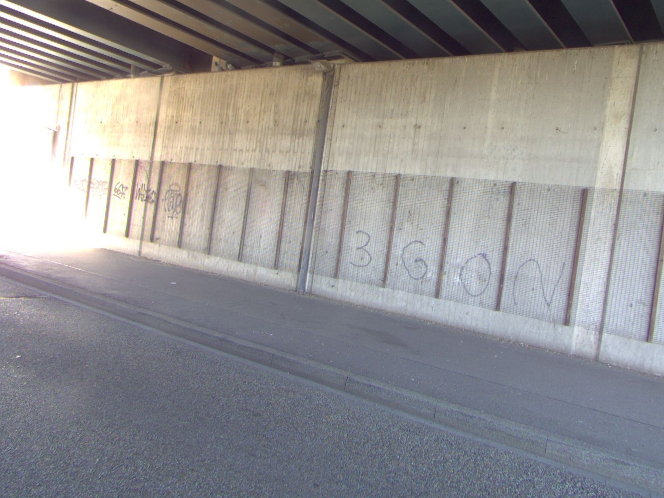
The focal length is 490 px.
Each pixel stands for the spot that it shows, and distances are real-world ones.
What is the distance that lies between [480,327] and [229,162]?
6.71 m

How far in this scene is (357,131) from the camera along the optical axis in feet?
31.0

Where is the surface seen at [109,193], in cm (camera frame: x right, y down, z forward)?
(-611, -148, 1402)

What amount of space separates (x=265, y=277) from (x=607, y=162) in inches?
269

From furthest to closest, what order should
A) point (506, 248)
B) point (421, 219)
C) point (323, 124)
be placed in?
point (323, 124), point (421, 219), point (506, 248)

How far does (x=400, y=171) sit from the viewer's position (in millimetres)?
8852

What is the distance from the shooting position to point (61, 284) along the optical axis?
8.44 m

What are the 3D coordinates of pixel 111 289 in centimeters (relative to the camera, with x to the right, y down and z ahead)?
(-363, 64, 845)

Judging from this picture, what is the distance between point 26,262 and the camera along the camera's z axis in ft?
33.7

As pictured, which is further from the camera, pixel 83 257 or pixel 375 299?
pixel 83 257

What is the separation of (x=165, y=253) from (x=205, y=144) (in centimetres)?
283

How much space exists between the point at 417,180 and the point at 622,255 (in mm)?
3489

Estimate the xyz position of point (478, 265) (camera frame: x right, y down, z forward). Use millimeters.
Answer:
(2415, 254, 7968)

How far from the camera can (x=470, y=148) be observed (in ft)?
26.7

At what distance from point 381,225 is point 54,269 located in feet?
20.8

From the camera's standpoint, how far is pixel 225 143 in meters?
11.5

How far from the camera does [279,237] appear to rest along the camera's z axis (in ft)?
34.1

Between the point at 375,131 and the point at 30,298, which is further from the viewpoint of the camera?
the point at 375,131

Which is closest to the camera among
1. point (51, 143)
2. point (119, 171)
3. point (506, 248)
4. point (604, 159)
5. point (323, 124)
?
point (604, 159)

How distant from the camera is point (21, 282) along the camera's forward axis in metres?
8.91

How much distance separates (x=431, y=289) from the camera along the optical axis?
331 inches

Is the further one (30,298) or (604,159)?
(30,298)

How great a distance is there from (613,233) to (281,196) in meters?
6.36
